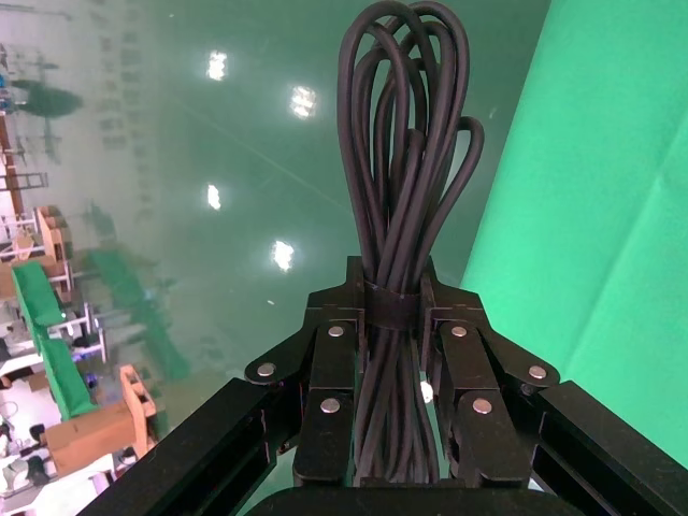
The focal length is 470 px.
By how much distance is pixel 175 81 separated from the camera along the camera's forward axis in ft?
2.598

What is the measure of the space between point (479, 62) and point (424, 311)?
0.306 m

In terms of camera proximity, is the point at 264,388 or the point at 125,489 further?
the point at 264,388

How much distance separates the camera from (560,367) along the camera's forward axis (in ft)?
1.263

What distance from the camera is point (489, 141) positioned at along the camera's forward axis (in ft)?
1.259

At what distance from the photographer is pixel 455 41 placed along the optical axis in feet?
0.432

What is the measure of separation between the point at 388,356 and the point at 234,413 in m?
0.066

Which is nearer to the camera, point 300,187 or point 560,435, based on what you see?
point 560,435

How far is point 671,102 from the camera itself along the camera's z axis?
0.283 meters

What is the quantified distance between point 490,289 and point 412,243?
301 millimetres

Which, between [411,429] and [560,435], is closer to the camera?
[560,435]

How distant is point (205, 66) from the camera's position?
0.700m

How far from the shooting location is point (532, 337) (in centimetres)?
39.8

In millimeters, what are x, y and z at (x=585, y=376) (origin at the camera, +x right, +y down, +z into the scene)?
(197, 97, 370)

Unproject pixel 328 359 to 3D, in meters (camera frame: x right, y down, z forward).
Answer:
(-0.003, 0.024, 0.109)

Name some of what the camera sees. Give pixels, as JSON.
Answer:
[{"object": "data cable", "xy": [406, 162]}]

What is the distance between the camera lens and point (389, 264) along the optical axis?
0.480ft
